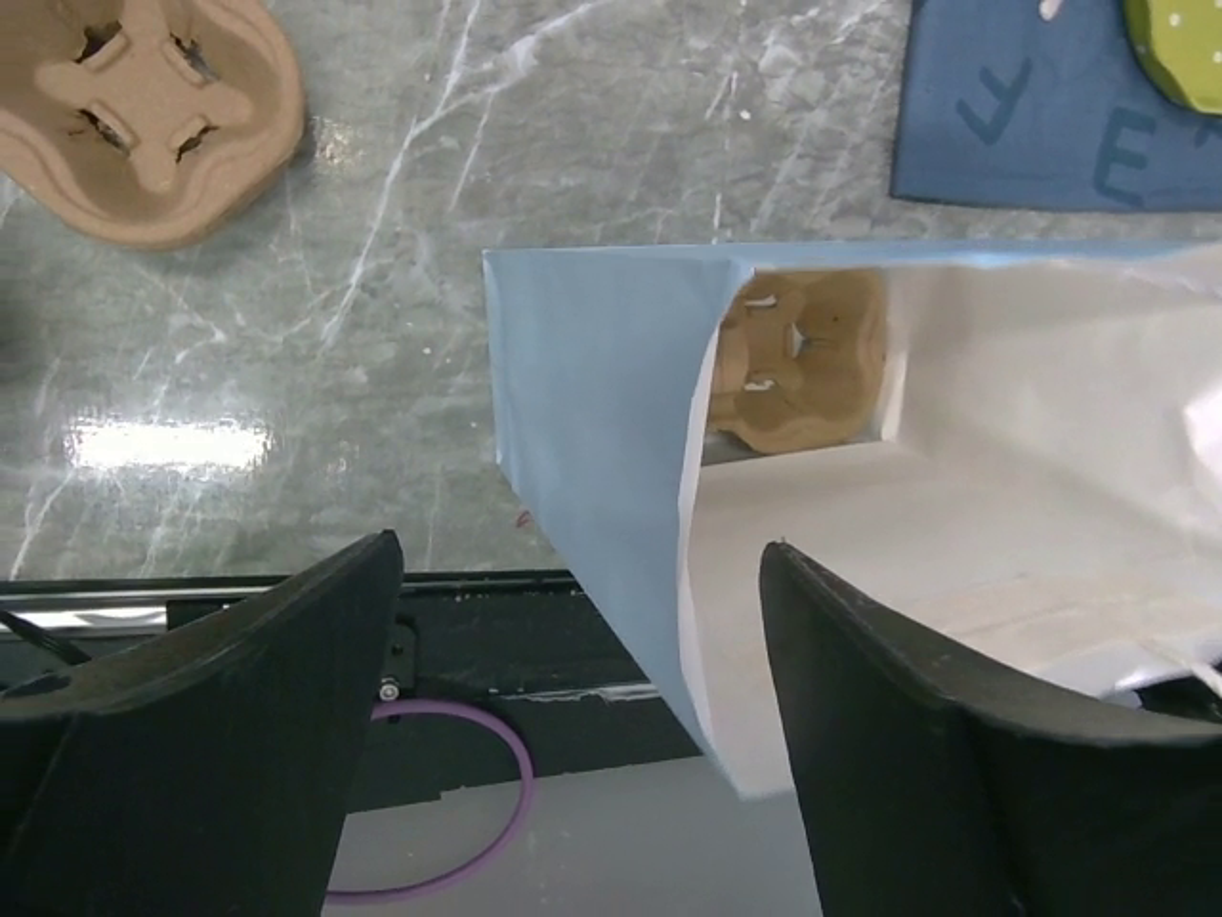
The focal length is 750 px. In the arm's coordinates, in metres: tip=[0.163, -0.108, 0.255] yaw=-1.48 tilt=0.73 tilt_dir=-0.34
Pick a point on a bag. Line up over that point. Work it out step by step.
Bag: pixel (1066, 362)
Spot straight below the gripper: (424, 391)
Error right in the picture: about 0.239 m
Error up in the picture: about 0.025 m
Picture right, in the arm's axes = (cos(yaw), sin(yaw)) = (cos(-1.48), sin(-1.48)) = (0.091, -0.996)
Picture up, in the arm's axes = (-sin(yaw), cos(yaw)) = (0.996, 0.091)
Move = error right * picture right + error up * picture up = 0.239 * (0.091, -0.996) + 0.025 * (0.996, 0.091) = (0.047, -0.236) m
New position = tip + move = (0.163, -0.108) + (0.047, -0.236) = (0.210, -0.344) m
Distance to move = sqrt(0.047^2 + (-0.236)^2) = 0.241 m
Already lined up (within 0.02 m)? 0.241 >= 0.02, so no
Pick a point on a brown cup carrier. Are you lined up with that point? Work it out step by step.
Brown cup carrier: pixel (149, 113)
Spot straight below the gripper: (424, 391)
Error right in the picture: about -0.106 m
Error up in the picture: about 0.118 m
Picture right, in the arm's axes = (cos(yaw), sin(yaw)) = (cos(-1.48), sin(-1.48)) = (0.091, -0.996)
Picture up, in the arm's axes = (-sin(yaw), cos(yaw)) = (0.996, 0.091)
Move = error right * picture right + error up * picture up = -0.106 * (0.091, -0.996) + 0.118 * (0.996, 0.091) = (0.108, 0.116) m
New position = tip + move = (0.163, -0.108) + (0.108, 0.116) = (0.271, 0.008) m
Distance to move = sqrt(0.108^2 + 0.116^2) = 0.158 m
Lined up (within 0.02 m)? 0.158 >= 0.02, so no
